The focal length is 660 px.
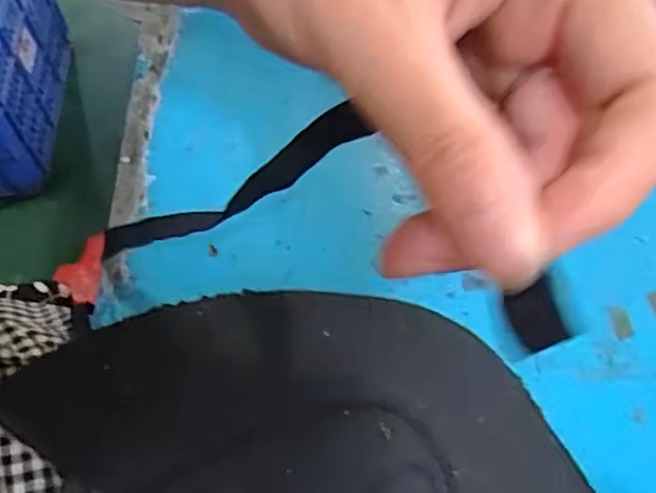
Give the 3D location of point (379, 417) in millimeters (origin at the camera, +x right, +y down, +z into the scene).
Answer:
(18, 58, 227)

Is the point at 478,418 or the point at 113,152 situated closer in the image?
the point at 478,418

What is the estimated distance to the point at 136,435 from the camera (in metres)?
0.23

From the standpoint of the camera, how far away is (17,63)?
106.0cm

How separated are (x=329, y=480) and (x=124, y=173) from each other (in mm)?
185

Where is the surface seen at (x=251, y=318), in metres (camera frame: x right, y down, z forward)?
(-0.027, 0.026, 0.240)

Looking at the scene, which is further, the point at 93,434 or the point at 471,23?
the point at 93,434

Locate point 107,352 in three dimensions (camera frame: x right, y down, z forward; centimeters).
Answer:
(-7.8, 3.7, 24.1)

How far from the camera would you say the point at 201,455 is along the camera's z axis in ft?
0.72

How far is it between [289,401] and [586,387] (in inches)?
5.25

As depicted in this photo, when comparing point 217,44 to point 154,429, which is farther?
point 217,44

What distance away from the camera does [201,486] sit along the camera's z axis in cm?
21.6

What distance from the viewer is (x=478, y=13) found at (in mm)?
132

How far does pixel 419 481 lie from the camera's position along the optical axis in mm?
220

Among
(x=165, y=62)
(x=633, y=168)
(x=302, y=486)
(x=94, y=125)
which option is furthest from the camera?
(x=94, y=125)

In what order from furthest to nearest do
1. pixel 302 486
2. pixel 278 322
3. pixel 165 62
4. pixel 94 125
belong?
pixel 94 125 → pixel 165 62 → pixel 278 322 → pixel 302 486

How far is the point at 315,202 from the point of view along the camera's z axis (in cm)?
31.0

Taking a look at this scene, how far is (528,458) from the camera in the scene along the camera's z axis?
22.6cm

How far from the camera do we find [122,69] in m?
1.24

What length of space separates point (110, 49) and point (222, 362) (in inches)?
44.32

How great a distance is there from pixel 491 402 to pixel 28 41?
1.10 m

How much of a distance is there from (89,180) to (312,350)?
1.25 metres

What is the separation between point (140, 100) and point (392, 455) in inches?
8.80
